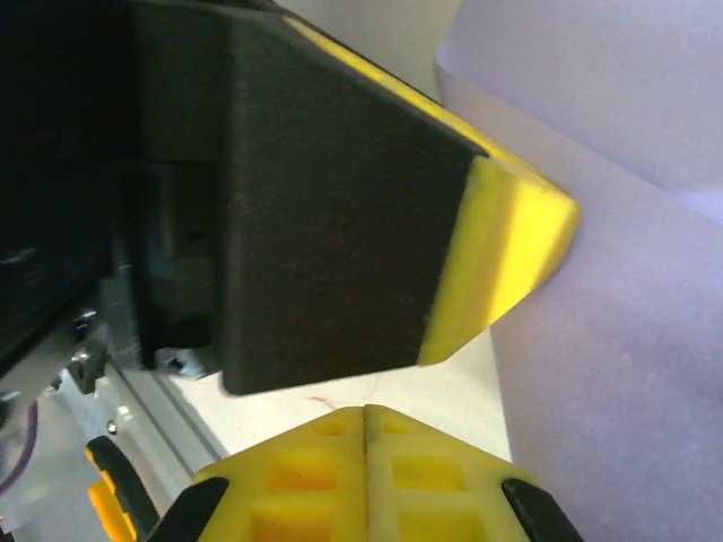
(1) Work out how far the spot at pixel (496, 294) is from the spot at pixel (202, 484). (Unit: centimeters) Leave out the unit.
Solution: 5.3
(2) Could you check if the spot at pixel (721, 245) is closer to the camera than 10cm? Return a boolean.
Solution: True
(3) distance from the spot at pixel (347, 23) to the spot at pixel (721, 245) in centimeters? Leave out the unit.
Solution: 10.0
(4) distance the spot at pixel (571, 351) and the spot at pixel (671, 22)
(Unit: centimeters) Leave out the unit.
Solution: 6.4
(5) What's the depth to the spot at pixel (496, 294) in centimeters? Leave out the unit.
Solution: 7.2
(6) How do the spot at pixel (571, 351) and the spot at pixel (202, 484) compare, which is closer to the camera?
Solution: spot at pixel (202, 484)
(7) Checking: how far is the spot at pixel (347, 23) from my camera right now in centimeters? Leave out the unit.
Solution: 11.8
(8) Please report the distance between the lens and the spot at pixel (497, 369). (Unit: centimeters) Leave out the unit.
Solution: 10.7
